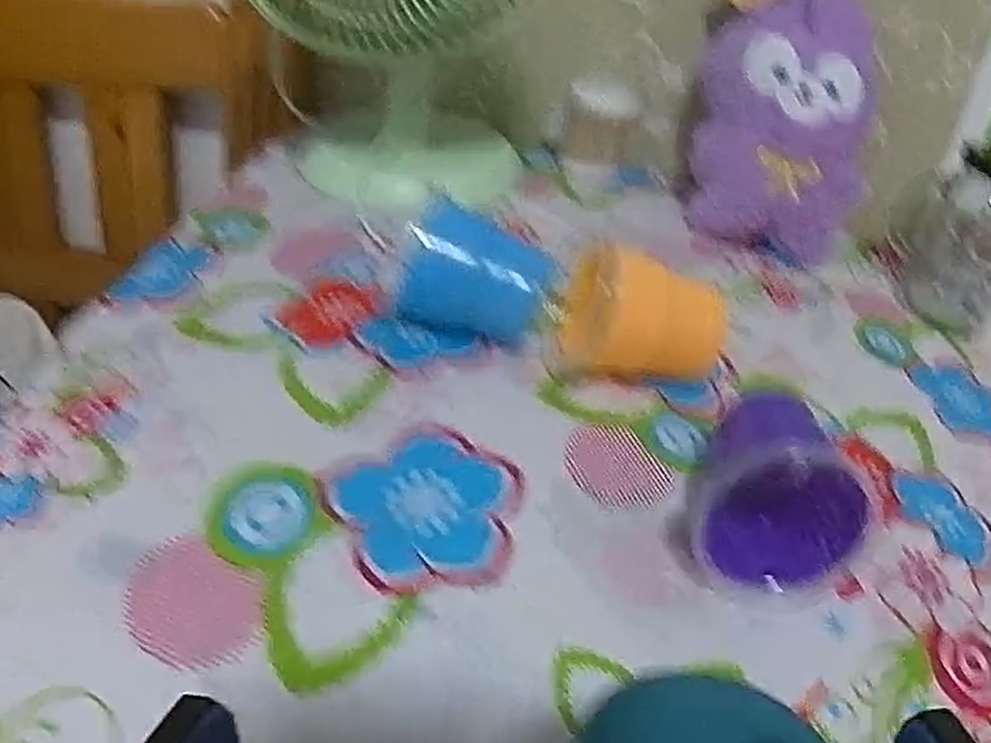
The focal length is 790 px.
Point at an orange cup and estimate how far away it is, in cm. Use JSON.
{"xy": [643, 328], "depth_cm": 38.3}
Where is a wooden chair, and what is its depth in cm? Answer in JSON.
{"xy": [39, 123], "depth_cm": 61.9}
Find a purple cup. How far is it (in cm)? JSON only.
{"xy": [777, 507], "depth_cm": 35.3}
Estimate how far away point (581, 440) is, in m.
0.382
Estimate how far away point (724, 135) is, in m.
0.543
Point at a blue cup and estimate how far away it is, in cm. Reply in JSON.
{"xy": [474, 283], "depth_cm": 39.0}
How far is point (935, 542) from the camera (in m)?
0.378
